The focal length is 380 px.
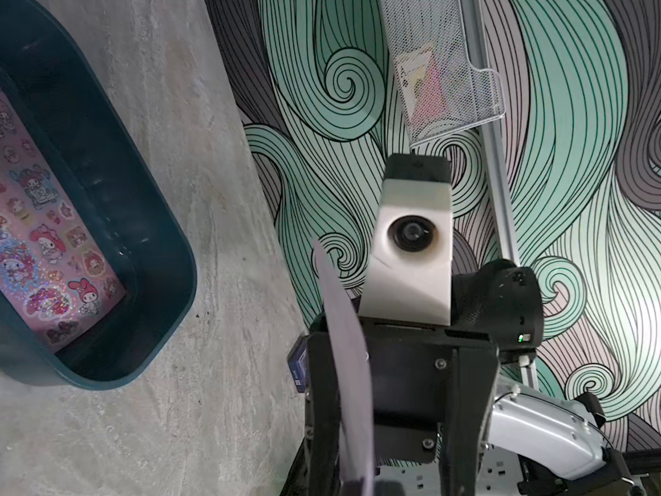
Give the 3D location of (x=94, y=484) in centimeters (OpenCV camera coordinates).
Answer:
(-18.7, 17.9, 31.7)

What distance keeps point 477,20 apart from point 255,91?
401 mm

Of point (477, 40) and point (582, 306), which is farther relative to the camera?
point (582, 306)

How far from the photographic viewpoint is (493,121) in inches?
24.97

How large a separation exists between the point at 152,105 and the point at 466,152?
492 mm

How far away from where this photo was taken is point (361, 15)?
682mm

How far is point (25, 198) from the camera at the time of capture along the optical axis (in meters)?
0.325

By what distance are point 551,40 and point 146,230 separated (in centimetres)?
65.6

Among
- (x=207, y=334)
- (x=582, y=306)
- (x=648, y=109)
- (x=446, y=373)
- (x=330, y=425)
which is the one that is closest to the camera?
(x=330, y=425)

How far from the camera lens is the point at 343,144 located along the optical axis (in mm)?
740

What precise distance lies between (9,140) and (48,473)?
0.767ft

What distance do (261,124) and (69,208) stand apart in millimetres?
458

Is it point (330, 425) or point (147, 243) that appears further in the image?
point (147, 243)

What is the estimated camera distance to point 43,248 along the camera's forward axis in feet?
1.074

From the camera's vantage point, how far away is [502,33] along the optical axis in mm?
633

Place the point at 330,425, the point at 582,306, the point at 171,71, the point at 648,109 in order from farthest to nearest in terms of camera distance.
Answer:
the point at 582,306 → the point at 648,109 → the point at 171,71 → the point at 330,425

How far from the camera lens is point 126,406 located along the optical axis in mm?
362

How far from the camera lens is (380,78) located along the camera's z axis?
0.697 metres

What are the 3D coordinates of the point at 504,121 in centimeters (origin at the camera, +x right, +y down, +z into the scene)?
(30.7, -20.5, 65.9)

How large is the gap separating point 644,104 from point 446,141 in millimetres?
322

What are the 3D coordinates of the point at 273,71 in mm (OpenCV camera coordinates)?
(-98, -298, 740)

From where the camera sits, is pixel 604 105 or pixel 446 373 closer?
pixel 446 373

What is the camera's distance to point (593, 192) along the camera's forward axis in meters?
0.643
